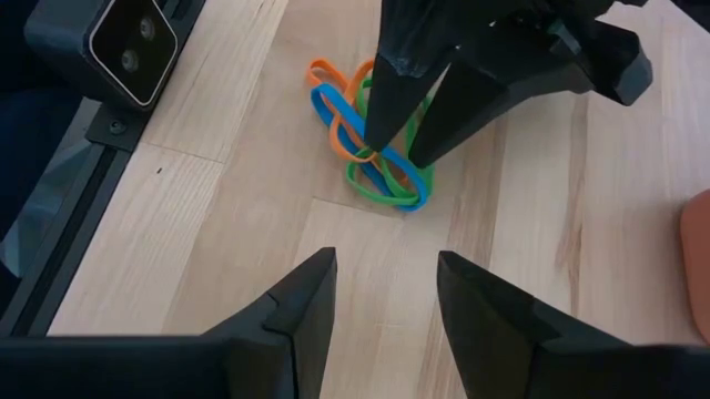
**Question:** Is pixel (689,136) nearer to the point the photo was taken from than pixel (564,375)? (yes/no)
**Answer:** No

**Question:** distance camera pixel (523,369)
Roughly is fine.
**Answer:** 6 cm

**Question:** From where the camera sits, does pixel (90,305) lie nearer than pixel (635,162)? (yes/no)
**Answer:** Yes

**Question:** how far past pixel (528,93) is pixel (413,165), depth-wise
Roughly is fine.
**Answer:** 3 cm

